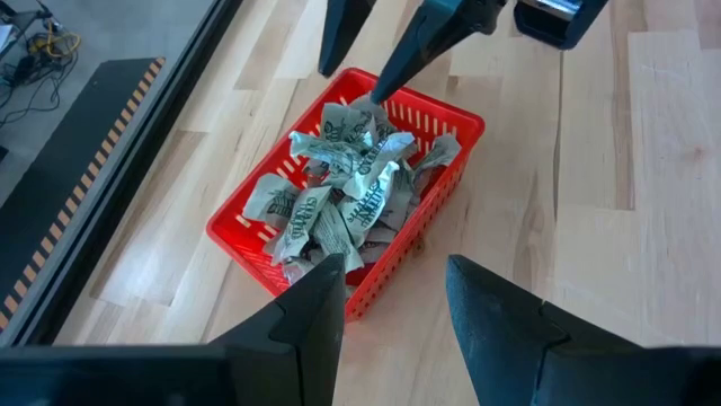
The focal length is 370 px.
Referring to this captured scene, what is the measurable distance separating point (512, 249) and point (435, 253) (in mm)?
48

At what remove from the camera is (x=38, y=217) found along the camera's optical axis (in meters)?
1.648

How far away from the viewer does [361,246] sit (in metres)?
0.229

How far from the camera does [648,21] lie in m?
0.279

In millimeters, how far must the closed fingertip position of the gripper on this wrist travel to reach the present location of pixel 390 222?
120

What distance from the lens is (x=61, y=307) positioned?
296mm

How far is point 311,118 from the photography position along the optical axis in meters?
0.254

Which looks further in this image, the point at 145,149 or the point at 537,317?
the point at 145,149

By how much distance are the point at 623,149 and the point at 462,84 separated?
126 millimetres

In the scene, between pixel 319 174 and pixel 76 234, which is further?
pixel 76 234

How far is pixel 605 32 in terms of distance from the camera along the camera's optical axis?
285 mm

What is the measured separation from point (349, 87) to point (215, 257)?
6.56 inches

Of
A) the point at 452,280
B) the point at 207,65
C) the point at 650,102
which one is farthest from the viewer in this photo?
the point at 207,65

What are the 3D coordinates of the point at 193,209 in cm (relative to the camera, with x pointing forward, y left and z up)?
(31.5, 14.8, -0.3)

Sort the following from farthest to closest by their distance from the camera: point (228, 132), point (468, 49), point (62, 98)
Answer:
point (62, 98) → point (228, 132) → point (468, 49)

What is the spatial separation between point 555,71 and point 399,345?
0.235 metres

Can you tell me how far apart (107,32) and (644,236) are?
292.4 centimetres

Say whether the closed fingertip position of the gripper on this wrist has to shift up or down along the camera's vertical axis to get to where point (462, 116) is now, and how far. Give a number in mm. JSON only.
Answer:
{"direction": "up", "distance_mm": 72}

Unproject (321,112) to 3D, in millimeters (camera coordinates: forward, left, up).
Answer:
(257, 30, 66)

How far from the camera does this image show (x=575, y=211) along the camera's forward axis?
0.230 meters

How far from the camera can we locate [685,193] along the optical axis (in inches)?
8.55

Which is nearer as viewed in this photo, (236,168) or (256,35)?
(236,168)

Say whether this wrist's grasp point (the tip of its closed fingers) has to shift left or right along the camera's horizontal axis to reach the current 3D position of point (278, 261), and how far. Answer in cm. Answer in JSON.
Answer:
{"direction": "left", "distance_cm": 6.3}

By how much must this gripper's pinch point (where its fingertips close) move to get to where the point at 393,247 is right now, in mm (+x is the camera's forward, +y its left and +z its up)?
(83, -6, -3)

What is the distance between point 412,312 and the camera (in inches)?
9.00

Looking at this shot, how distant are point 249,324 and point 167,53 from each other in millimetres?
2344

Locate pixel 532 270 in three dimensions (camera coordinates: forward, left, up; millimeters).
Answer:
(221, -103, -39)
